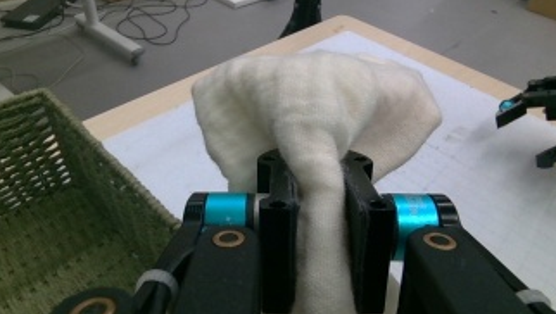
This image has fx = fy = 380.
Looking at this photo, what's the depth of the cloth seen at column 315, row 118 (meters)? 0.105
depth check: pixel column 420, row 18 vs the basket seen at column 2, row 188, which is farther pixel column 420, row 18
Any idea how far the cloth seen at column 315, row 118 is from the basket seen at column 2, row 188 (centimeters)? 34.8
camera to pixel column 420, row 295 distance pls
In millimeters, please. 66
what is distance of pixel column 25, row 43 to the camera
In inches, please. 70.0
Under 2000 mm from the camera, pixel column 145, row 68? Yes.
